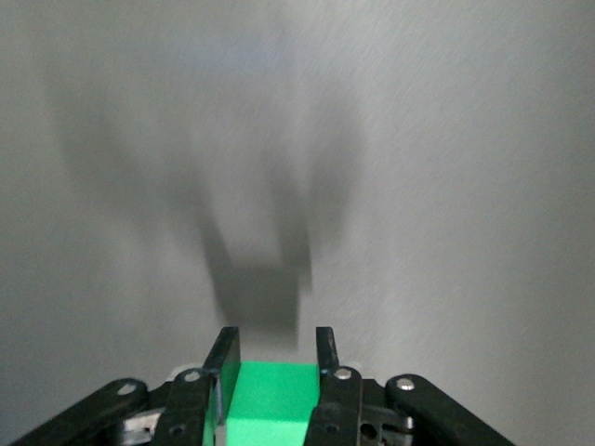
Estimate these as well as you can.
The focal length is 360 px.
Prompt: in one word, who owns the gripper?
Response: unknown

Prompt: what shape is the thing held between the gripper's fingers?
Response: a block, like a cube

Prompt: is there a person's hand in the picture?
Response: no, there's no hand in view.

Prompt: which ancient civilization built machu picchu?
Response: the inca

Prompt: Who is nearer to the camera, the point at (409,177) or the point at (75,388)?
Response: The point at (409,177)

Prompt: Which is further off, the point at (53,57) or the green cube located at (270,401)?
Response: The point at (53,57)

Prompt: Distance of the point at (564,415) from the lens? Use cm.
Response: 20.8 centimetres

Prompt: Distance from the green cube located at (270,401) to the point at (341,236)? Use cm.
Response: 8.5 centimetres

